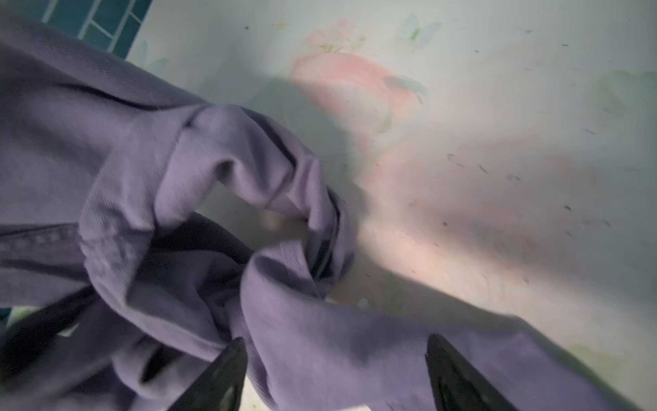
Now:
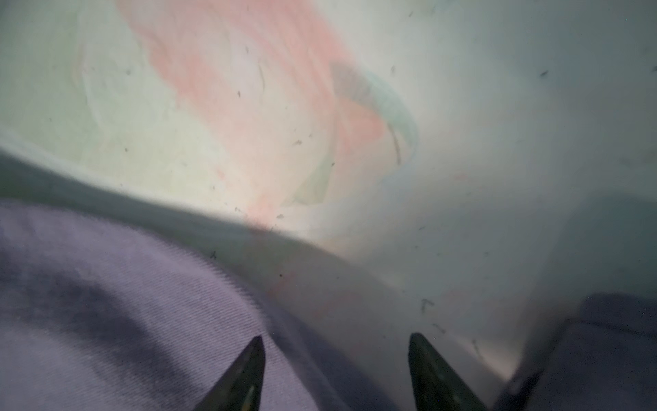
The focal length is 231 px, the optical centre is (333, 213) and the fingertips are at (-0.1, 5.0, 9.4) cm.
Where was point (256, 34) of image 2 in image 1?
[351, 79]
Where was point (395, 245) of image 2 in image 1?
[428, 136]
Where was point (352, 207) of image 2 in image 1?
[404, 127]
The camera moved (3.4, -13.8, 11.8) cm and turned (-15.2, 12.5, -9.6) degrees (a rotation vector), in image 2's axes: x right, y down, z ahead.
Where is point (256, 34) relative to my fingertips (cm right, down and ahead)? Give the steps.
Match in image 1: (351, 79)
Lens distortion: small
Corrected for the turn = (351, 79) rotated by (15.2, -12.5, 9.6) degrees = (332, -17)
Disparity in x = 332 − 256 = 76 px
Pixels from centre = 332 − 333 = -1 px
Depth = (focal length × move right − pixels from centre × move ahead) / disparity = (231 × 3.4 − (-1) × 11.8) / 76 = (785.4 − (-11.8)) / 76 = 797.2 / 76 = 10.5 cm
Right of the camera ≈ -3.5 cm
Down from the camera ≈ -7.7 cm
From the fingertips = (right, down, depth) − fingertips = (-3.5, -7.7, 10.5) − (-0.1, 5.0, 9.4) = (-3.4, -12.7, 1.1) cm
Between the fingers? no
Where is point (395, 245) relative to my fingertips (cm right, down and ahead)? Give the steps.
Match in image 1: (428, 136)
Lens distortion: small
Corrected for the turn = (428, 136) rotated by (15.2, -12.5, 9.6) degrees = (398, 83)
Disparity in y = 83 − 245 = -162 px
Pixels from centre = 83 − 213 = -130 px
Depth = (focal length × move down − pixels from centre × move ahead) / disparity = (231 × (-13.8) − (-130) × 11.8) / (-162) = (-3187.8 − (-1534)) / (-162) = -1653.8 / (-162) = 10.2 cm
Right of the camera = (x − centre x) × depth / focal length = (395 − 333) × 10.2 / 231 = 2.7 cm
Down from the camera = (y − centre y) × depth / focal length = (245 − 213) × 10.2 / 231 = 1.4 cm
From the fingertips = (right, down, depth) − fingertips = (2.7, 1.4, 10.2) − (-0.1, 5.0, 9.4) = (2.8, -3.6, 0.8) cm
Between the fingers? no
